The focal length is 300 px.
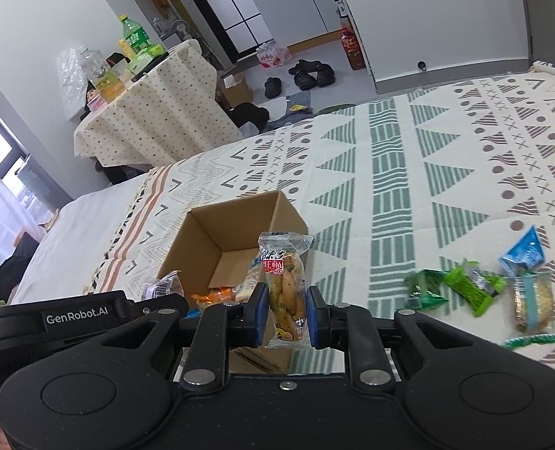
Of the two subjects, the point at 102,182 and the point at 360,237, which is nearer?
the point at 360,237

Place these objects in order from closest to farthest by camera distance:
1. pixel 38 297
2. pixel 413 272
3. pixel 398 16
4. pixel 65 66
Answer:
pixel 413 272
pixel 38 297
pixel 398 16
pixel 65 66

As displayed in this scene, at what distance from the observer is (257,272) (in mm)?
325

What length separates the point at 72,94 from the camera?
1.346 metres

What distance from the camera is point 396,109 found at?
1.642 feet

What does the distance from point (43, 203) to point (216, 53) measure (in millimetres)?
2428

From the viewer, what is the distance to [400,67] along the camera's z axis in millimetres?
1288

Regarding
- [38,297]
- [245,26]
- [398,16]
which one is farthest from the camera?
[245,26]

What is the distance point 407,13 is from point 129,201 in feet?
4.613

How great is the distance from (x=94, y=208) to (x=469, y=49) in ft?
5.939

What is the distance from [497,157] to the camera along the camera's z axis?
327 millimetres

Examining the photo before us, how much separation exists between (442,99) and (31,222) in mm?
3022

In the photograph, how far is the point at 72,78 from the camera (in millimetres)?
1324

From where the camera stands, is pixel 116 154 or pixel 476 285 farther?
pixel 116 154

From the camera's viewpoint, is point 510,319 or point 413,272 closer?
point 510,319

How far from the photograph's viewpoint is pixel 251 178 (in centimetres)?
58.6

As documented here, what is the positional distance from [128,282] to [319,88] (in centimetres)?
162.5

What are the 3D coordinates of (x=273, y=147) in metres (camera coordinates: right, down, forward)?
(-0.009, -0.162, 0.612)

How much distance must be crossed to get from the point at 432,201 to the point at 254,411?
0.368 meters

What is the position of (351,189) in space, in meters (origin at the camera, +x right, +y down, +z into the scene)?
(0.111, -0.053, 0.437)

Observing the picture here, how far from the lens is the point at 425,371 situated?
0.178ft

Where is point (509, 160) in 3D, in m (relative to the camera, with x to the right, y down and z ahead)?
(0.323, -0.088, 0.315)

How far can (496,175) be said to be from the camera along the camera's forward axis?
31.4 cm
